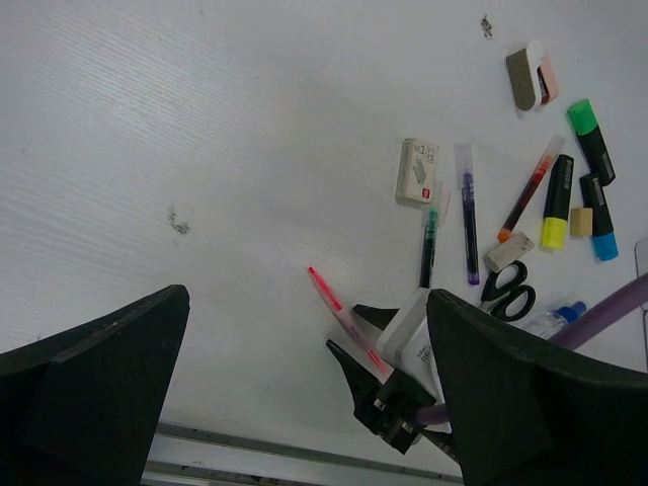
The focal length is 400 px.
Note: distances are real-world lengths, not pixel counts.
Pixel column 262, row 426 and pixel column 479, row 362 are 10.4 inches apart.
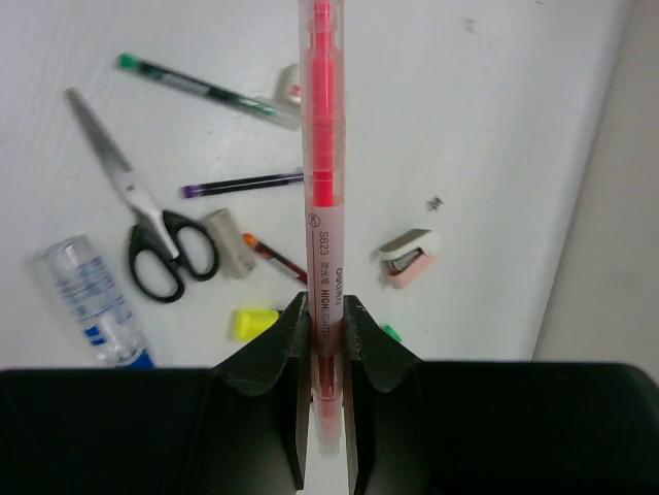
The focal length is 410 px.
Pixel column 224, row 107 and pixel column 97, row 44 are 3.6 inches apart.
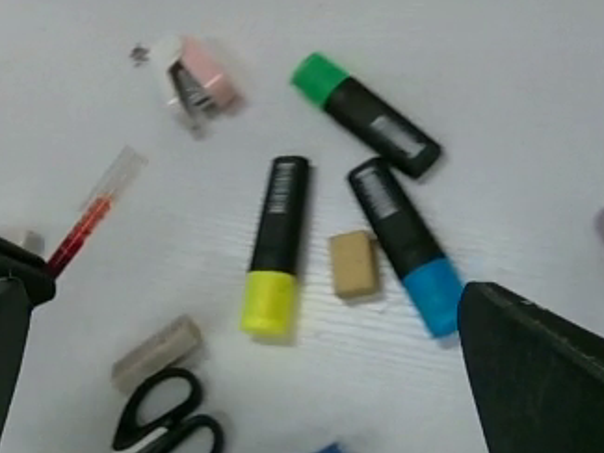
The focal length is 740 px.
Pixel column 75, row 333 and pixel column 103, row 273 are 1.6 inches apart.
